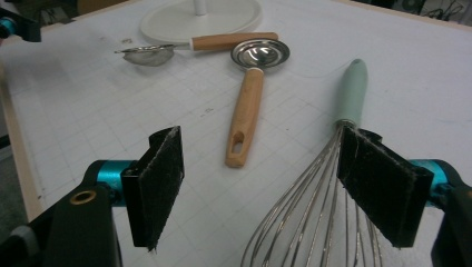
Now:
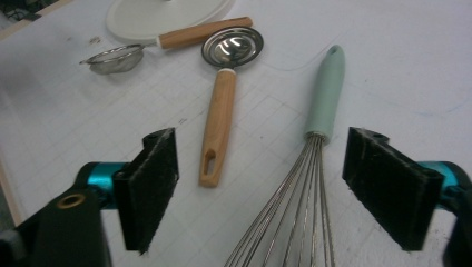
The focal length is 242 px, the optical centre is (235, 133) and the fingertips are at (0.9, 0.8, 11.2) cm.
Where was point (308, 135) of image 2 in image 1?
[337, 125]
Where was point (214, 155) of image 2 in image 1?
[242, 137]
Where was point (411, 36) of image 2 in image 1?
[425, 60]
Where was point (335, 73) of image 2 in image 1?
[360, 78]
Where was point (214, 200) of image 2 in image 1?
[239, 180]
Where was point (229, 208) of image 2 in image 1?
[255, 188]
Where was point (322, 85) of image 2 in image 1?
[348, 86]
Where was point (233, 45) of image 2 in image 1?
[261, 52]
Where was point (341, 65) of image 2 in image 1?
[364, 72]
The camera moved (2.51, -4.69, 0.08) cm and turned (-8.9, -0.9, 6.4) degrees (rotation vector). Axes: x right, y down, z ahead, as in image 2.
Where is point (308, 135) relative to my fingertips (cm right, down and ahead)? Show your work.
In image 1: (337, 125)
Lens distortion: small
Corrected for the turn = (337, 125) rotated by (8.9, 0.9, -6.4) degrees = (340, 75)
Parallax in y = 75 − 135 = -60 px
Pixels from centre = 75 − 133 = -58 px
Depth = (focal length × move down − pixels from centre × move ahead) ÷ parallax = (242 × (-4.69) − (-58) × 0.08) ÷ (-60) = (-1134.98 − (-4.64)) ÷ (-60) = -1130.34 ÷ (-60) = 18.8 cm
Right of the camera = (x − centre x) × depth ÷ focal length = (308 − 235) × 18.8 ÷ 242 = 5.7 cm
Down from the camera = (y − centre y) × depth ÷ focal length = (135 − 133) × 18.8 ÷ 242 = 0.2 cm
From the fingertips = (right, down, depth) − fingertips = (5.7, 0.2, 18.8) − (0.9, 0.8, 11.2) = (4.8, -0.6, 7.6) cm
Between the fingers? no
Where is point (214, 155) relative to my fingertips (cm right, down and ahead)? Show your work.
In image 1: (242, 137)
Lens distortion: small
Corrected for the turn = (242, 137) rotated by (8.9, 0.9, -6.4) degrees = (244, 98)
Parallax in y = 98 − 155 = -57 px
Pixels from centre = 98 − 133 = -35 px
Depth = (focal length × move down − pixels from centre × move ahead) ÷ parallax = (242 × (-4.69) − (-35) × 0.08) ÷ (-57) = (-1134.98 − (-2.8)) ÷ (-57) = -1132.18 ÷ (-57) = 19.9 cm
Right of the camera = (x − centre x) × depth ÷ focal length = (214 − 235) × 19.9 ÷ 242 = -1.7 cm
Down from the camera = (y − centre y) × depth ÷ focal length = (155 − 133) × 19.9 ÷ 242 = 1.8 cm
From the fingertips = (right, down, depth) − fingertips = (-1.7, 1.8, 19.9) − (0.9, 0.8, 11.2) = (-2.6, 1.0, 8.7) cm
Between the fingers? no
